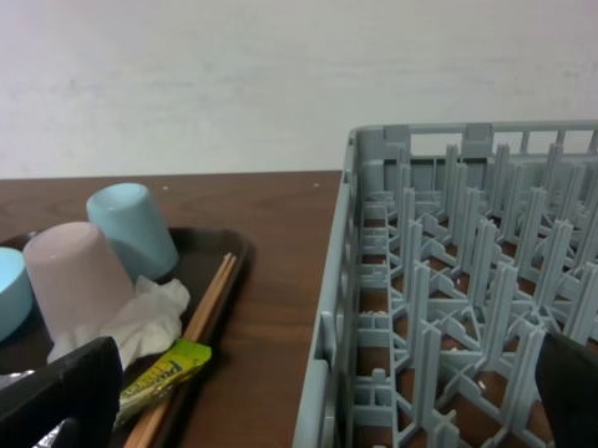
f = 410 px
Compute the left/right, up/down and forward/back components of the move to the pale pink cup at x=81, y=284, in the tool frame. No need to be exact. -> 8 inches to the left, 4 inches down, 8 inches forward
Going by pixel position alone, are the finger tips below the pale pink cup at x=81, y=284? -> yes
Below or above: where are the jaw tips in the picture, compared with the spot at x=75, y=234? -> below
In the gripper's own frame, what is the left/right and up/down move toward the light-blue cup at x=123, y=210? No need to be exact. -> 7 inches to the left, 3 inches down
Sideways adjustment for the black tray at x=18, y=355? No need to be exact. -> 10 inches to the left
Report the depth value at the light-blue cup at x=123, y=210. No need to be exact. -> about 14 inches
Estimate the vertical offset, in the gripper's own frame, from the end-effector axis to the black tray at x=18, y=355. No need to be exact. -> 6 inches down
